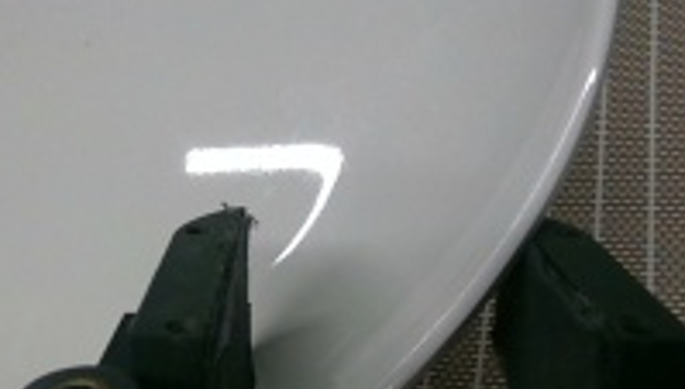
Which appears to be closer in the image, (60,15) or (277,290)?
(277,290)

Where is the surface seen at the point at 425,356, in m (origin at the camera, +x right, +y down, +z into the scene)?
(0.009, 0.018, 0.083)

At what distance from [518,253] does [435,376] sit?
4.32 inches

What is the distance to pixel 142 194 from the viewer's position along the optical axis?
151 millimetres

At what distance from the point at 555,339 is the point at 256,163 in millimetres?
73

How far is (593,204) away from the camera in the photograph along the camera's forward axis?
0.638ft

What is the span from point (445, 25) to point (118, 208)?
0.075m

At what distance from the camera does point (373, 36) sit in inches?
5.27

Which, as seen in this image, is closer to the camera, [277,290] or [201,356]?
[201,356]

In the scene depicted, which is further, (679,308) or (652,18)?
(652,18)

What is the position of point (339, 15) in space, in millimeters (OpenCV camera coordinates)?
(-1, -34, 143)

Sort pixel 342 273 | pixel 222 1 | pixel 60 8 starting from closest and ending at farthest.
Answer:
pixel 342 273 < pixel 222 1 < pixel 60 8

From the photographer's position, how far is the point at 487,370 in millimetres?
185

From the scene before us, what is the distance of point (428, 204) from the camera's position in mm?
104

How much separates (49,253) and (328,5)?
75 millimetres

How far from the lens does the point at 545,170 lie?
0.086m

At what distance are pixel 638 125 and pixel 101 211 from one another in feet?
0.461

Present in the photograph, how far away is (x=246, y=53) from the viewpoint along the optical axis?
15.8 cm

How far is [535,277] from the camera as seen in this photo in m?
0.085

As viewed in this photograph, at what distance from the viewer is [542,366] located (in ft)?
0.275

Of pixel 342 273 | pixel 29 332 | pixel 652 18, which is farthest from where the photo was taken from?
pixel 652 18

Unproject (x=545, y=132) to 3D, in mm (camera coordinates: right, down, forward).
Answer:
(24, -7, 90)

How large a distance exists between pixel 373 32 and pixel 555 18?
4.1 centimetres
